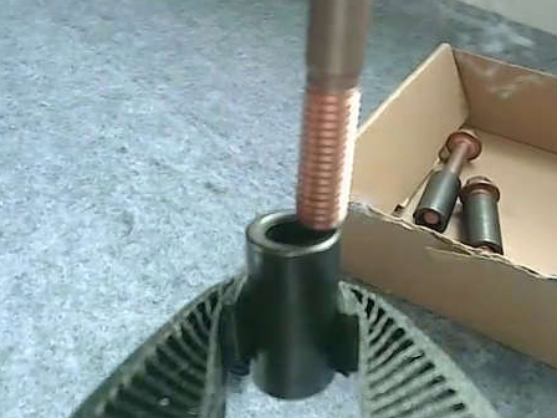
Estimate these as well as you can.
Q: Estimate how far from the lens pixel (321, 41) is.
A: About 8.6 cm.
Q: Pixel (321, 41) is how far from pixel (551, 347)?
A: About 18.5 cm.
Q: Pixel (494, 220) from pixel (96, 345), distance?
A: About 18.9 cm.
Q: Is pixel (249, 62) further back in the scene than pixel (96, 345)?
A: Yes.
